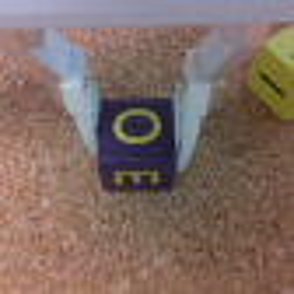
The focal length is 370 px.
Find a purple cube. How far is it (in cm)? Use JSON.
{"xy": [138, 152], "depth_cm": 16.4}
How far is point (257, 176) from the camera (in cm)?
19.4
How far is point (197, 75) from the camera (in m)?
0.145
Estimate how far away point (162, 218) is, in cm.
18.1
